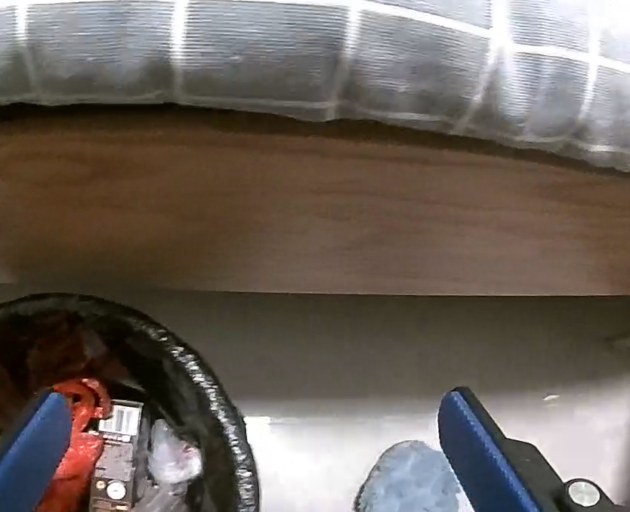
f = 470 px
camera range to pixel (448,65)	5.4 in
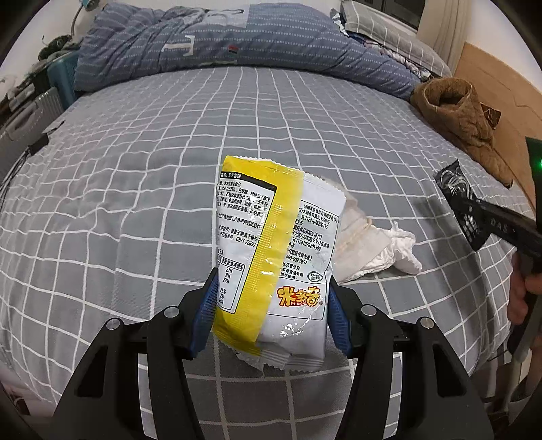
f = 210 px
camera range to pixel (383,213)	8.7 in
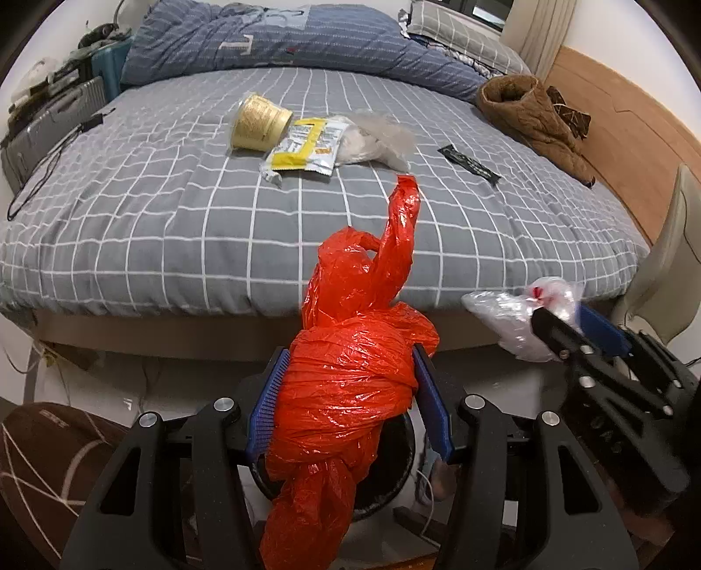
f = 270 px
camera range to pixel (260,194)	10.5 in
